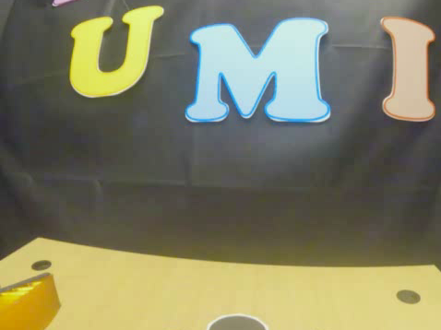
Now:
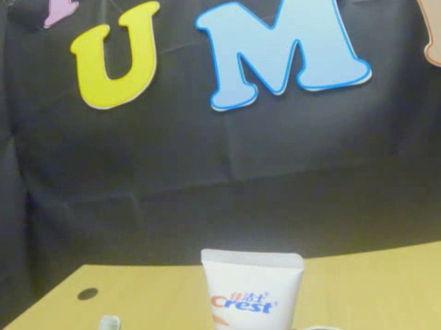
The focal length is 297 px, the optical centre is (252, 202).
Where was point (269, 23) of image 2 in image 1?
[255, 51]
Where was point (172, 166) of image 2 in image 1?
[137, 163]
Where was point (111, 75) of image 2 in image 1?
[102, 67]
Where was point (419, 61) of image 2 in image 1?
[376, 110]
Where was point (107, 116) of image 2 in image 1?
[89, 104]
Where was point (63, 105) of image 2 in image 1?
[50, 84]
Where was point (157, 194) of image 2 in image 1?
[117, 185]
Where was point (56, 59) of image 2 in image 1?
[55, 39]
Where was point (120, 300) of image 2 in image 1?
[71, 275]
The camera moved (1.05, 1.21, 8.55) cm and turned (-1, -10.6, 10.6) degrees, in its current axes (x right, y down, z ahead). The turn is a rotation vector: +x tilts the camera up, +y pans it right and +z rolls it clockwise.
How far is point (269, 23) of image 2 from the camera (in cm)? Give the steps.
Same point in image 1: (255, 51)
Lens distortion: too large to triangulate
Estimated depth ≈ 53.3 cm
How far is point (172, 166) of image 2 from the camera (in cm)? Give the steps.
Same point in image 1: (137, 163)
Lens distortion: too large to triangulate
Estimated depth ≈ 66.3 cm
